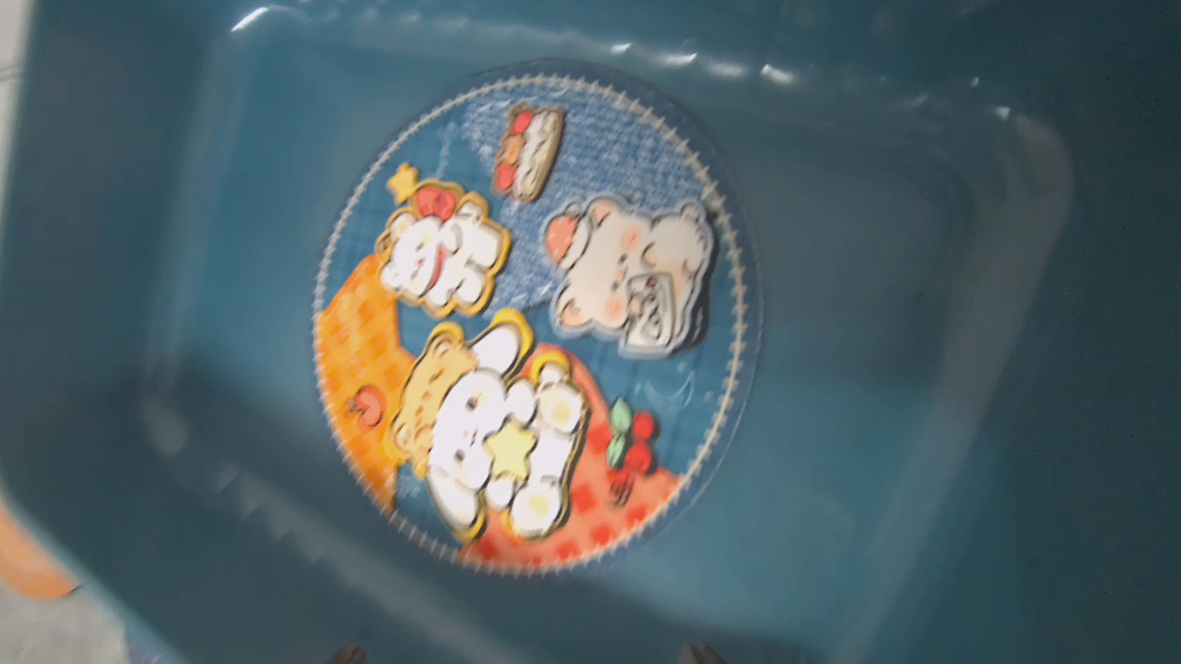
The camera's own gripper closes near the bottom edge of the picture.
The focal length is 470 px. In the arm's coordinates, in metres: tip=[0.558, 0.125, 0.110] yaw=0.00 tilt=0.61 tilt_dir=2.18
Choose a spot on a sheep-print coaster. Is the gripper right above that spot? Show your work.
Sheep-print coaster: pixel (538, 293)
Where the gripper would land: (611, 545)
Gap right in the picture ~ -0.027 m
Gap up in the picture ~ 0.086 m
Picture right, in the arm's axes = (cos(yaw), sin(yaw)) = (cos(0.00), sin(0.00)) = (1.000, 0.000)
Picture up, in the arm's axes = (-sin(yaw), cos(yaw)) = (0.000, 1.000)
Move = gap right * picture right + gap up * picture up = -0.027 * (1.000, 0.000) + 0.086 * (0.000, 1.000) = (-0.027, 0.086) m
Target = tip + move = (0.558, 0.125) + (-0.027, 0.086) = (0.531, 0.211) m
Distance to move = sqrt((-0.027)**2 + 0.086**2) = 0.090 m
Lined up (within 0.02 m)? 0.090 >= 0.02, so no
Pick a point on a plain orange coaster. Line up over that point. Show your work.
Plain orange coaster: pixel (7, 547)
Where the gripper would land: (611, 545)
Gap right in the picture ~ -0.421 m
Gap up in the picture ~ -0.050 m
Picture right, in the arm's axes = (cos(yaw), sin(yaw)) = (cos(0.00), sin(0.00)) = (1.000, 0.000)
Picture up, in the arm's axes = (-sin(yaw), cos(yaw)) = (0.000, 1.000)
Move = gap right * picture right + gap up * picture up = -0.421 * (1.000, 0.000) + (-0.050) * (0.000, 1.000) = (-0.421, -0.050) m
Target = tip + move = (0.558, 0.125) + (-0.421, -0.050) = (0.137, 0.075) m
Distance to move = sqrt((-0.421)**2 + (-0.050)**2) = 0.424 m
Lined up before moving (within 0.02 m)? 0.424 >= 0.02, so no
